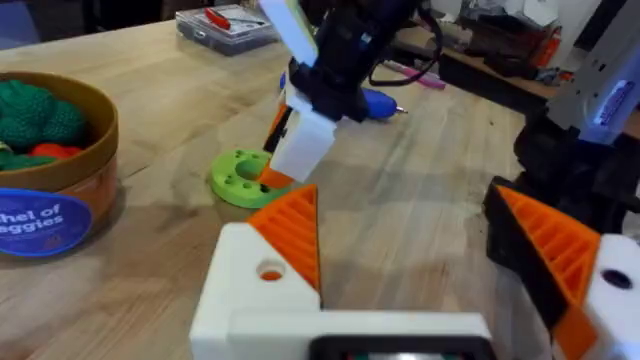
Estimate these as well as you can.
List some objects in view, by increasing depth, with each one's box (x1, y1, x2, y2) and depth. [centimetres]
1. brown toy bowl: [0, 72, 118, 232]; 26.5 cm
2. green toy vegetable: [0, 80, 86, 149]; 28.1 cm
3. red toy vegetable: [30, 143, 82, 159]; 28.7 cm
4. blue screwdriver: [279, 73, 408, 120]; 61.7 cm
5. clear plastic case: [176, 5, 278, 56]; 72.5 cm
6. pink marker: [383, 61, 446, 90]; 85.8 cm

